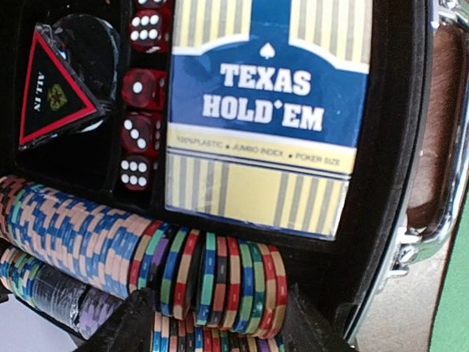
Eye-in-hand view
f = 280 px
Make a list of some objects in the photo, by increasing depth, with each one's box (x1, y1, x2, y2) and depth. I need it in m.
poker chip: [233, 240, 255, 333]; 0.086 m
poker chip: [208, 236, 229, 327]; 0.087 m
poker chip: [245, 242, 265, 334]; 0.087 m
poker chip: [220, 237, 241, 329]; 0.087 m
poker chip: [253, 244, 277, 337]; 0.088 m
poker chip: [173, 230, 202, 320]; 0.091 m
poker chip: [195, 232, 217, 325]; 0.091 m
poker chip: [160, 227, 189, 317]; 0.096 m
poker chip: [128, 220, 163, 292]; 0.098 m
red dice: [130, 10, 170, 53]; 0.100 m
red dice: [122, 69, 166, 111]; 0.105 m
poker chip: [185, 313, 195, 352]; 0.106 m
poker chip: [161, 316, 171, 352]; 0.107 m
red dice: [121, 112, 162, 157]; 0.109 m
poker chip: [169, 318, 179, 352]; 0.110 m
red dice: [120, 154, 156, 191]; 0.113 m

